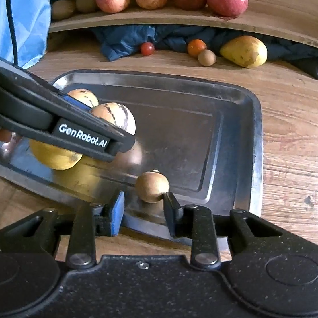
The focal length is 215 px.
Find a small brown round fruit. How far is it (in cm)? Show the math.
Pixel: (152, 187)
Opposite edges: (139, 198), (163, 175)
Size in pixels = √((163 − 139)² + (198 − 175)²) = 33 px
Physical size ≈ 2.7 cm
Distance = focal length × physical size / size in pixels = 215 × 2.7 / 33 = 17.6 cm
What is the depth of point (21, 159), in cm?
23.8
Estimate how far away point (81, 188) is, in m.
0.202
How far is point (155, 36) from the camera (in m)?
0.349
